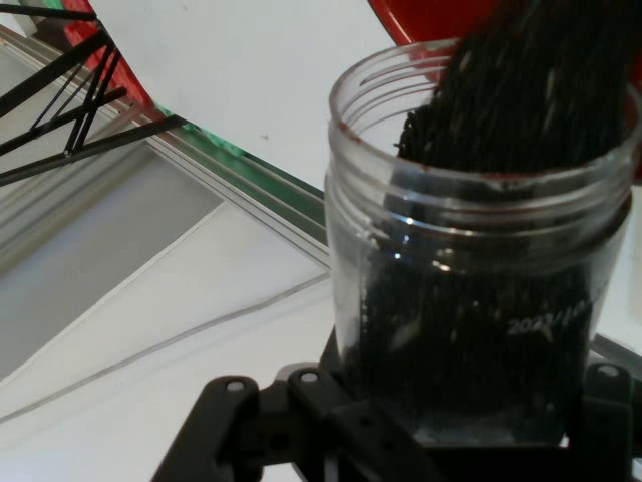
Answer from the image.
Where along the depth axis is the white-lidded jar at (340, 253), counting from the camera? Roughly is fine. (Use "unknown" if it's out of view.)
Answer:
unknown
